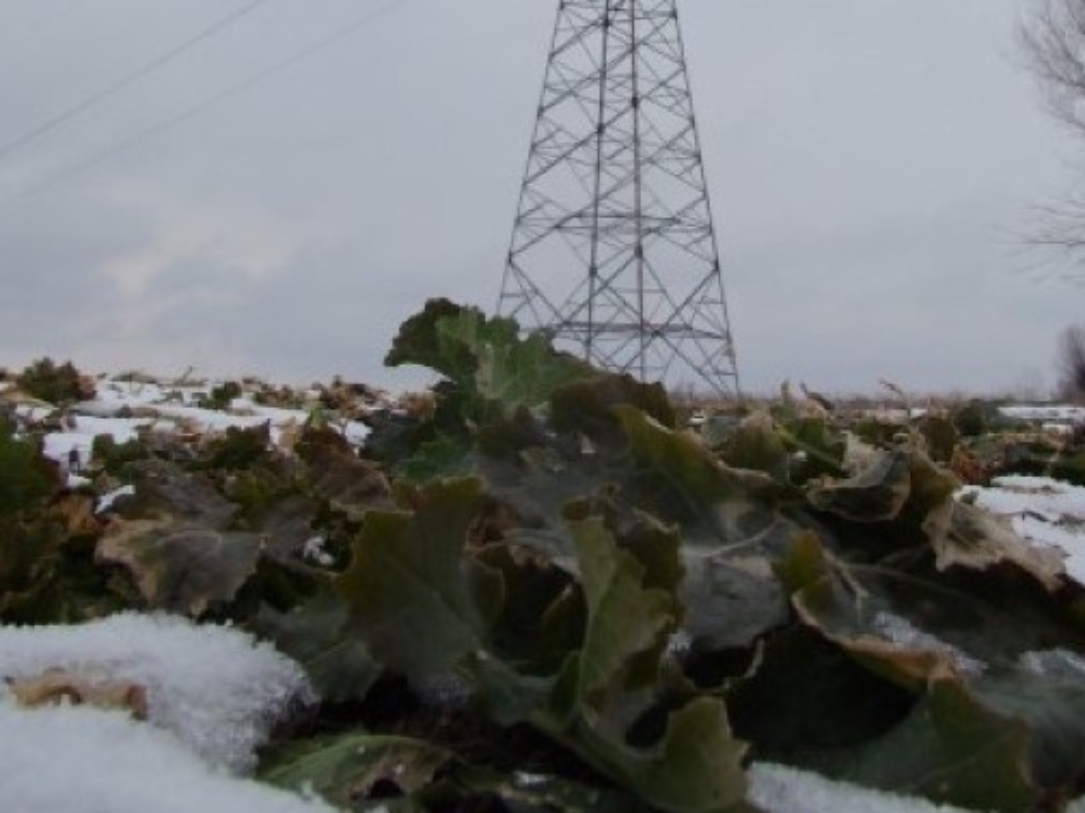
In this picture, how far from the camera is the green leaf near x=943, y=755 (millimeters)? Approximately 580 mm.
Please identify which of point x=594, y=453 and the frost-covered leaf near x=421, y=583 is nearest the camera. That's the frost-covered leaf near x=421, y=583.
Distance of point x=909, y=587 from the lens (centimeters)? That's 68.9 cm.
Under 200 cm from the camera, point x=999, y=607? yes
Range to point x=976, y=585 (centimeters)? Close to 69.2 cm.
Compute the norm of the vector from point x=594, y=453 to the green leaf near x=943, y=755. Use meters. About 0.202 m.
